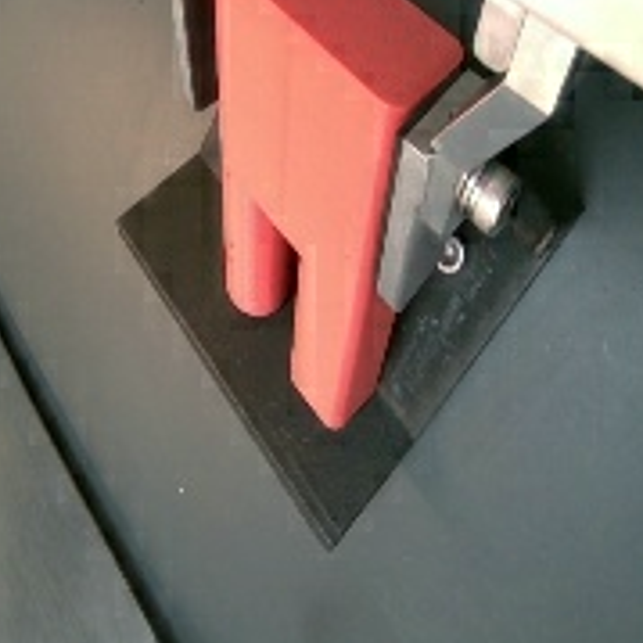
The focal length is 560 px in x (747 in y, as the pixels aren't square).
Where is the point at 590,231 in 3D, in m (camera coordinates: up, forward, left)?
(0.020, 0.171, -0.079)

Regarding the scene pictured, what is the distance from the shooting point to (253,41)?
129 mm

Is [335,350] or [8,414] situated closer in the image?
[335,350]

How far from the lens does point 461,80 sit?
115 millimetres

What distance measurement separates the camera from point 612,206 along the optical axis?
0.167m

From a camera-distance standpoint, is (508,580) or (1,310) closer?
(508,580)

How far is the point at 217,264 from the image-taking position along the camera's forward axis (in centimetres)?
20.8

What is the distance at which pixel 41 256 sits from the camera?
289mm

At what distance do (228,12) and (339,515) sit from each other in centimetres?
11.9

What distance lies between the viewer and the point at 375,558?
0.714 ft

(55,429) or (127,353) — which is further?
(55,429)

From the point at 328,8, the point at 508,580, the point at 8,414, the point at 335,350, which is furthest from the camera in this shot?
the point at 8,414

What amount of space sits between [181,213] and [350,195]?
0.345 feet

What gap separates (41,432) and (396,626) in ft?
0.637

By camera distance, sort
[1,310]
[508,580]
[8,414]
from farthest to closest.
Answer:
[1,310], [8,414], [508,580]

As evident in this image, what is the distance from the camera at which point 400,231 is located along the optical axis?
0.411 feet

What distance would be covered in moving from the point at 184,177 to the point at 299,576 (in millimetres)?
131

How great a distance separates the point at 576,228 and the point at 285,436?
10.3cm

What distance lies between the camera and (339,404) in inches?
7.02

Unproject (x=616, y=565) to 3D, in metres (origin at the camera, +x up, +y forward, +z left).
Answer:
(-0.055, 0.180, -0.089)

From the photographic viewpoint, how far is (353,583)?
0.224 meters

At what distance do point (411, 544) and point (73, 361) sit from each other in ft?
0.605

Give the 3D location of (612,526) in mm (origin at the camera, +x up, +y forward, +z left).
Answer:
(-46, 179, -87)
